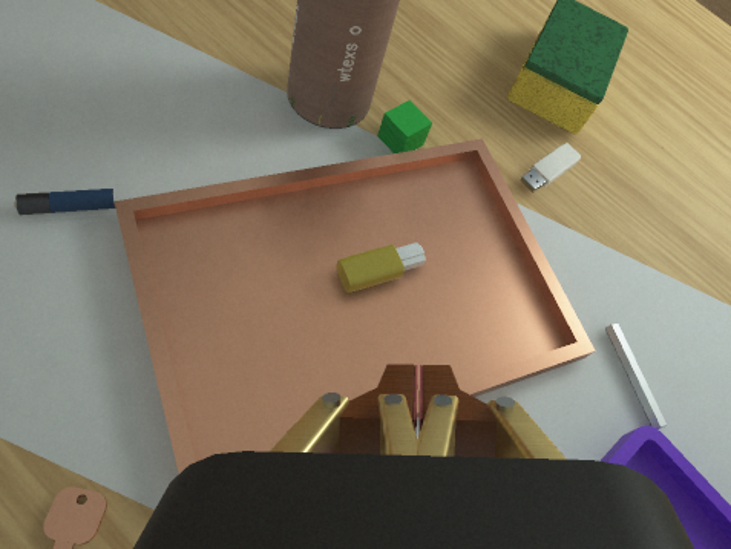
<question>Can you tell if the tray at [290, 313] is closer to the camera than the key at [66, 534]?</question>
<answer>No</answer>
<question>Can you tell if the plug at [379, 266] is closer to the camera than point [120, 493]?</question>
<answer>No</answer>
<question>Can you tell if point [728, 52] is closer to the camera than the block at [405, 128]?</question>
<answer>No</answer>
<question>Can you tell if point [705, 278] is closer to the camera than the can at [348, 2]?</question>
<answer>No</answer>
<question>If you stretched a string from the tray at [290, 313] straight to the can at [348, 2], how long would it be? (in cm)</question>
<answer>15.7 cm</answer>
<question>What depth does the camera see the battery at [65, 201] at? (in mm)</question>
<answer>324 mm</answer>
